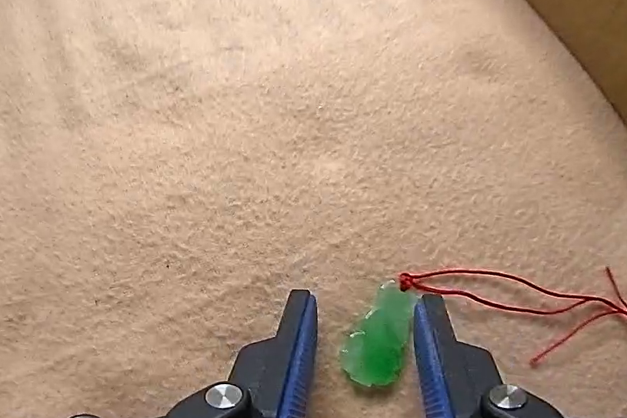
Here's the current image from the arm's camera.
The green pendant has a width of 0.6in.
